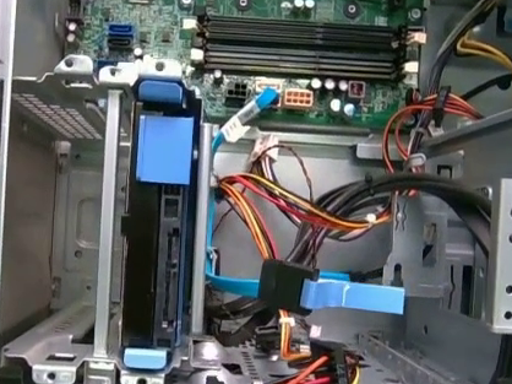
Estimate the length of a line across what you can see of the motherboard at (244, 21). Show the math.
True size ≈ 23.7 cm
Edges: (69, 15), (420, 29)
Apparent size = sqrt((420 - 69)^2 + (29 - 15)^2) = 351 px
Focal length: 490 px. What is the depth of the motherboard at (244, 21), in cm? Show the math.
Depth = focal length * true size / apparent size = 490 * 23.7 / 351 = 33.1 cm
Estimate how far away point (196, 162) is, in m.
0.203
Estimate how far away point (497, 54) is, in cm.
28.4
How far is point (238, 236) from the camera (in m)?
0.347
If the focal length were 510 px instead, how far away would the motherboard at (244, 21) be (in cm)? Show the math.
Depth = focal length * true size / apparent size = 510 * 23.7 / 351 = 34.4 cm
